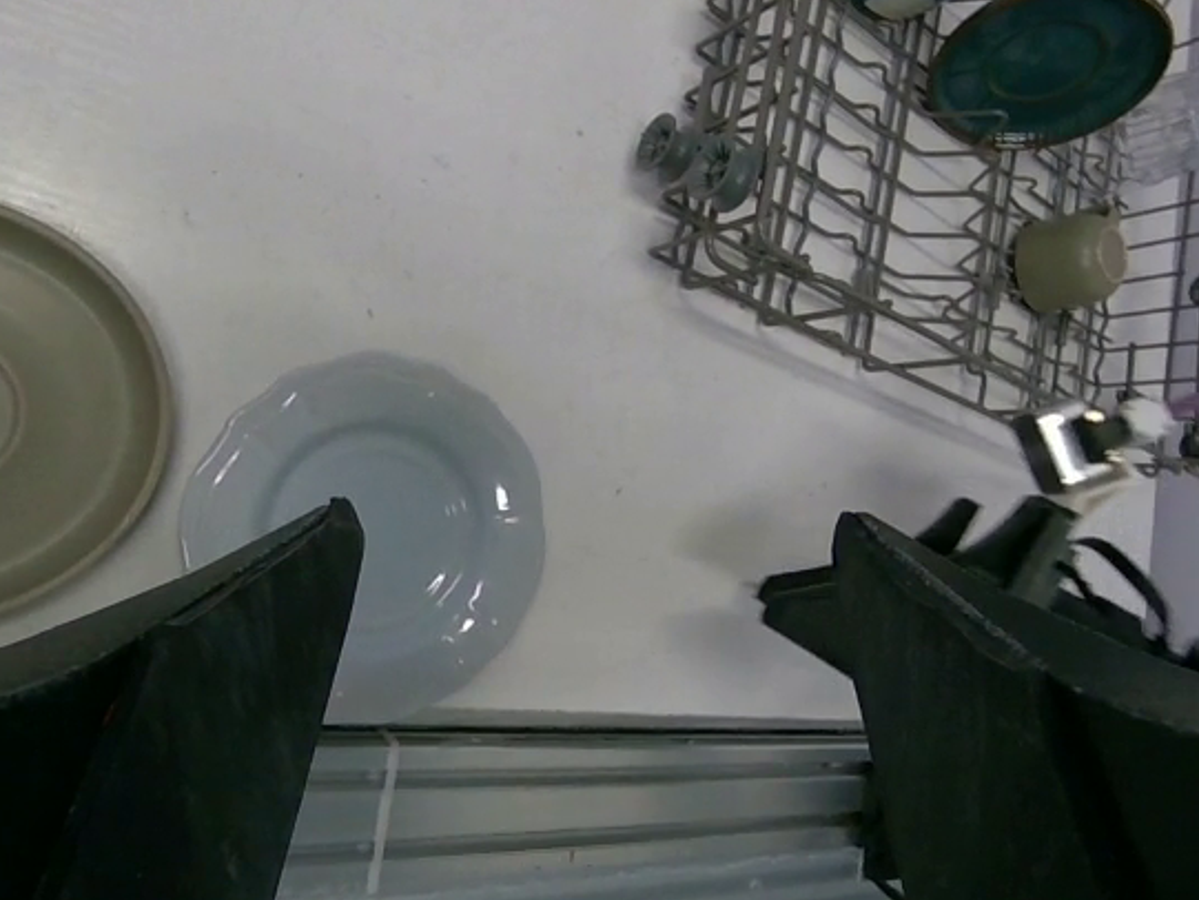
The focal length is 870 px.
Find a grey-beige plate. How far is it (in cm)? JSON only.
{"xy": [47, 402], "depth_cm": 30.1}
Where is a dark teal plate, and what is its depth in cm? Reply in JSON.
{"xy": [1058, 58], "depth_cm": 53.7}
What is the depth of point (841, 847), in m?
0.521
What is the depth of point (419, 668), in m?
0.364
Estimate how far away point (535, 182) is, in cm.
41.6
